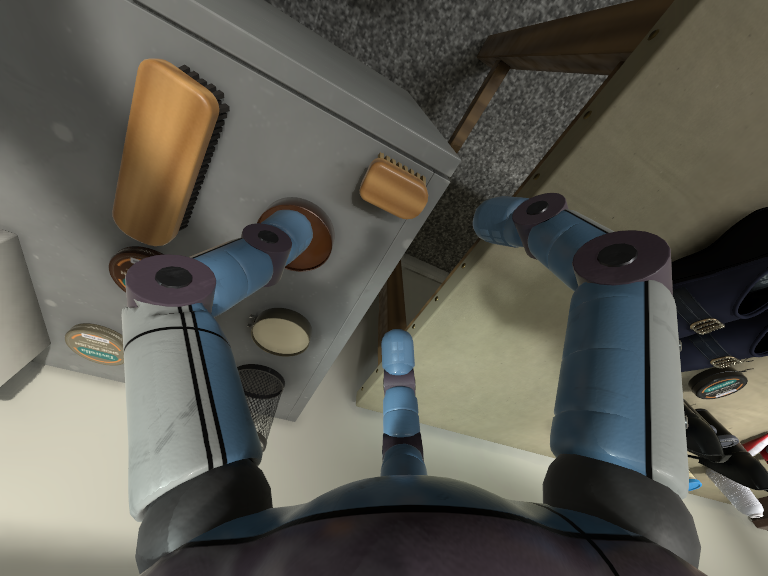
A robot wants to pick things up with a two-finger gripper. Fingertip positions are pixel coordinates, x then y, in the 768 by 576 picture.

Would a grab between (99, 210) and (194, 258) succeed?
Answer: No

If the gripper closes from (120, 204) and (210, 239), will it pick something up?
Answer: No

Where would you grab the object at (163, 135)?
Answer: [[123, 136], [224, 187]]

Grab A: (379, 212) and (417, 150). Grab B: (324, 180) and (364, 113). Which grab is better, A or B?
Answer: A

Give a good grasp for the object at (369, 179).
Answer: [[349, 154], [431, 209]]

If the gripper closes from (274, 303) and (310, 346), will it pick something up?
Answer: Yes

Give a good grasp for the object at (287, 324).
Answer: [[246, 317], [314, 338]]

